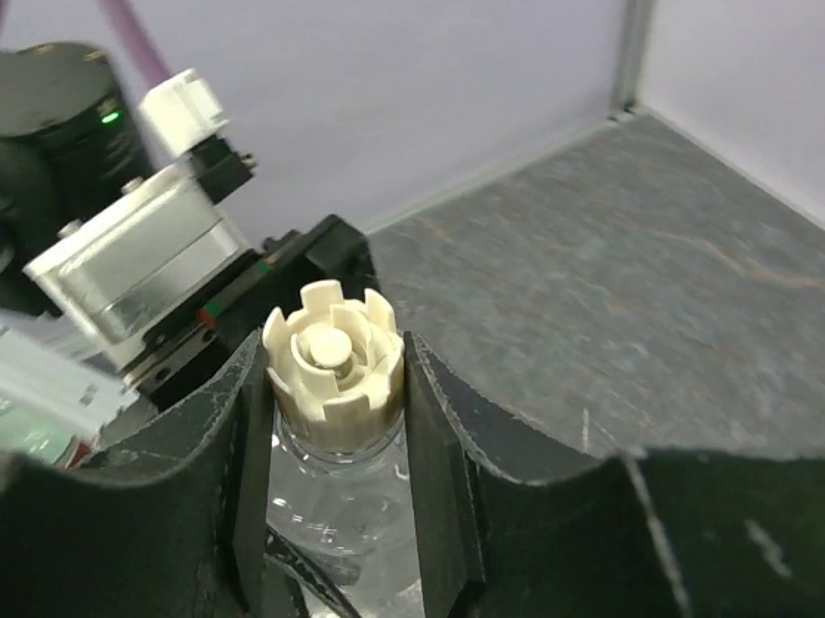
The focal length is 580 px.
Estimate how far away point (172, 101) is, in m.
0.157
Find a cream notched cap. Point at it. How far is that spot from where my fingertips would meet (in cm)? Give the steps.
Where the fingertips would meet: at (341, 345), depth ≈ 14.9 cm
Cream notched cap: at (337, 351), depth ≈ 12.4 cm
Forward = object depth - fingertip depth = 12.4 - 14.9 = -2.5 cm
Right of the fingertips ≈ -0.1 cm
Down from the fingertips ≈ -0.2 cm
Distance = √(forward² + right² + down²) = √((-2.5)² + (-0.1)² + (-0.2)²) = 2.5 cm
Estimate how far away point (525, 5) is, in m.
0.748
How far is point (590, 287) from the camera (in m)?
0.687
